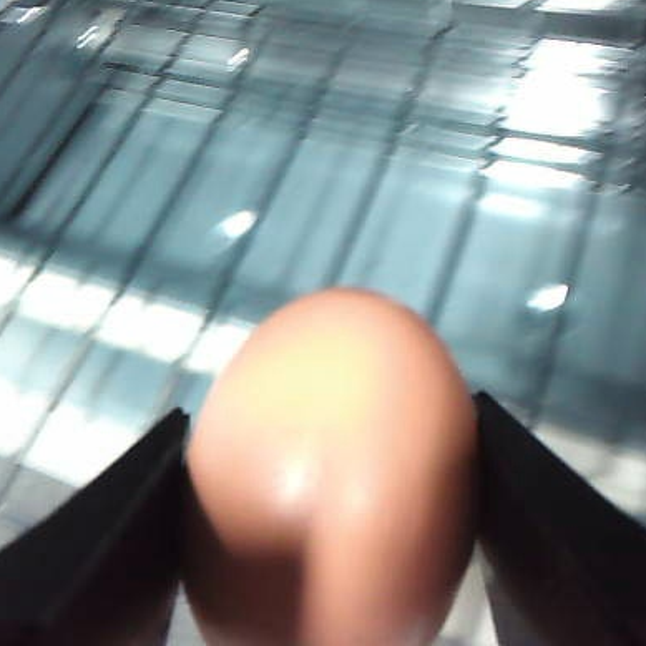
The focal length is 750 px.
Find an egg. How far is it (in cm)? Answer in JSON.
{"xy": [329, 522], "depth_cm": 8.9}
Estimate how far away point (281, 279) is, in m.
0.232
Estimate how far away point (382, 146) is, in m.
0.250
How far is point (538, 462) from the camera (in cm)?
9.6
